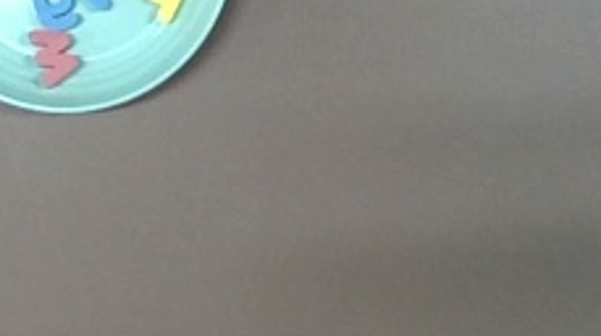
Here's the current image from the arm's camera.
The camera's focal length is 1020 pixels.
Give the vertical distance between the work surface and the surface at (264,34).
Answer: 0.0 in.
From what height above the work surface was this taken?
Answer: 24.5 in.
